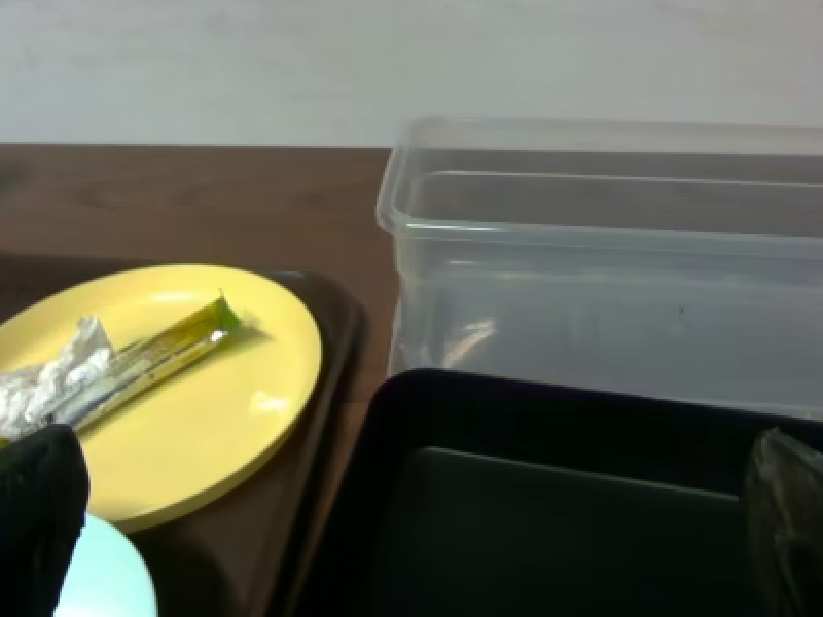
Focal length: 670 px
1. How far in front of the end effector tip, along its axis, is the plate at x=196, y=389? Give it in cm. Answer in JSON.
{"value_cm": 20.8}
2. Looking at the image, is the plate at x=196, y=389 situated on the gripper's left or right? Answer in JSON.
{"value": "left"}
